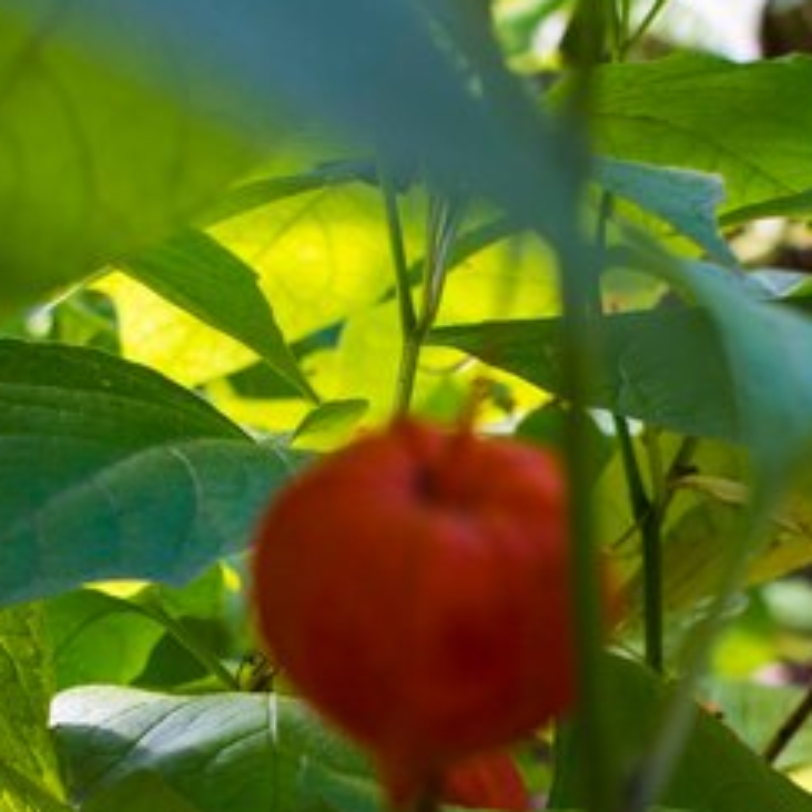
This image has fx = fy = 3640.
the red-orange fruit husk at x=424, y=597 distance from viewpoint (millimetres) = 475
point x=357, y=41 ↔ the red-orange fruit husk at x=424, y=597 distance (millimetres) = 85
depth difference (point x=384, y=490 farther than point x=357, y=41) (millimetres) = 69
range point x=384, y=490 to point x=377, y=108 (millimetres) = 81
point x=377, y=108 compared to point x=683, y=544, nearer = point x=377, y=108
